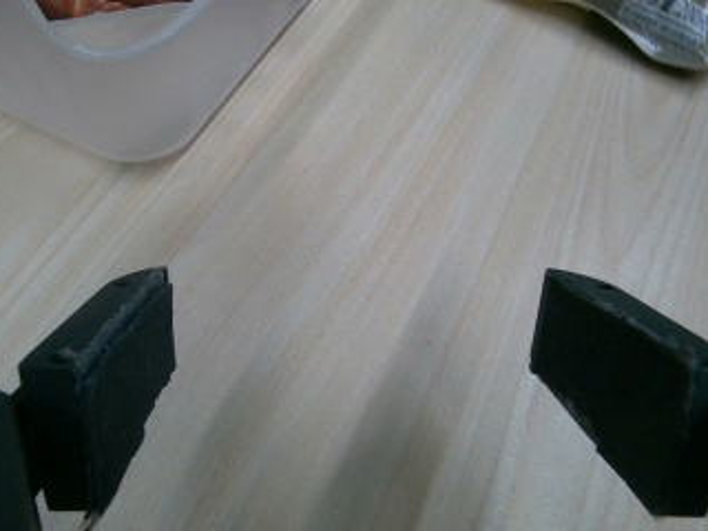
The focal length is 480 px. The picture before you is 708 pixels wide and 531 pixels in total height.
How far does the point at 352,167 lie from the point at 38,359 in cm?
12.3

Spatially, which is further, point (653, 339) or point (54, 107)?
point (54, 107)

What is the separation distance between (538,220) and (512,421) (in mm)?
68

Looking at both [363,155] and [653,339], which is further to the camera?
[363,155]

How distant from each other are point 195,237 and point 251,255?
0.060 feet

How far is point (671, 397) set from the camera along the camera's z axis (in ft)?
0.22

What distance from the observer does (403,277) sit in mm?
148

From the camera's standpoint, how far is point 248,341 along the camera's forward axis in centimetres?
13.2

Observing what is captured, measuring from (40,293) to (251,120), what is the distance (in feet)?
0.29

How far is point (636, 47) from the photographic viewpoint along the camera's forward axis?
215mm

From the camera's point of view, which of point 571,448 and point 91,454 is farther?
point 571,448

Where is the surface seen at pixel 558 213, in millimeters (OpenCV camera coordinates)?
(68, -17, 167)

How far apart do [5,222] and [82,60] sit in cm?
6.5

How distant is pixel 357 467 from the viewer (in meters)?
0.12

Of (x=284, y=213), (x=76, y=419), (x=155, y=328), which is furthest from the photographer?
(x=284, y=213)

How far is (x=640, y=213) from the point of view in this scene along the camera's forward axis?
17.2 cm

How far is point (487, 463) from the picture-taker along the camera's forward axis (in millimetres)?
126

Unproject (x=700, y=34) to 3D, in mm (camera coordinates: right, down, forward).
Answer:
(141, -95, 209)

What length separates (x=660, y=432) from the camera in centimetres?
6.7

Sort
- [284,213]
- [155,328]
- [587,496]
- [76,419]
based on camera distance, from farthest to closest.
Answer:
[284,213] > [587,496] > [155,328] > [76,419]

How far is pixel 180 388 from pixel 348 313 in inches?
2.00

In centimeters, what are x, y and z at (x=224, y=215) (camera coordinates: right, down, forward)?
(-4.1, -1.6, 14.9)

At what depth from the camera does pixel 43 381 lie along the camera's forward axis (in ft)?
0.19
